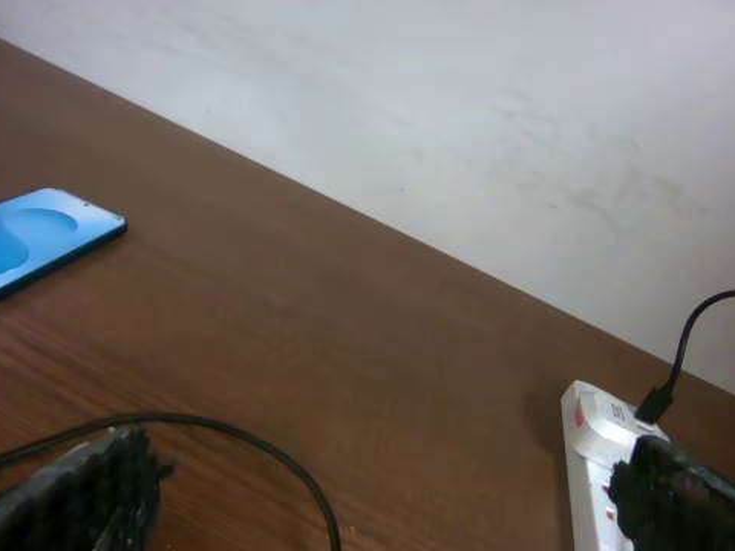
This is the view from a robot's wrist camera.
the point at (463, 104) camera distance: 22in
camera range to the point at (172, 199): 19in
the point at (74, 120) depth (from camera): 22in
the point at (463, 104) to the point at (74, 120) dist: 17in
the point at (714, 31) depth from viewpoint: 18in
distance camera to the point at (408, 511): 12in
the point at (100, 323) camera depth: 13in
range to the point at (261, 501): 11in
